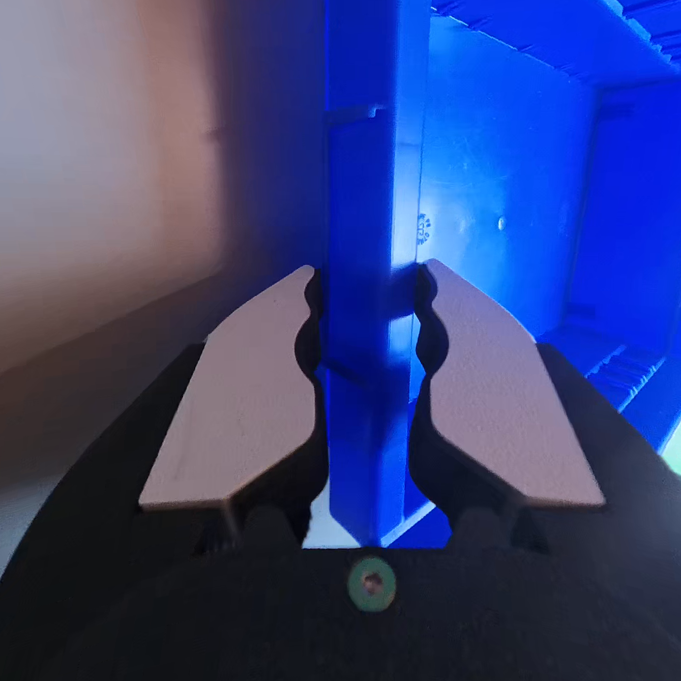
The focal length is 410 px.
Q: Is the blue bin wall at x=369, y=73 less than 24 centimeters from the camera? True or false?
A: True.
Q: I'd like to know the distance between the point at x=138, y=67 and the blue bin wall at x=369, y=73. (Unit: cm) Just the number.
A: 6.0
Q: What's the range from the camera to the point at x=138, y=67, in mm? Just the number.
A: 104
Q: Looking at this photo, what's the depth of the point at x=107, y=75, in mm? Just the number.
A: 101
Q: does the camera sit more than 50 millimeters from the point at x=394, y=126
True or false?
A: True.
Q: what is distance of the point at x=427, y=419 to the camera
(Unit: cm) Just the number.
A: 7.6
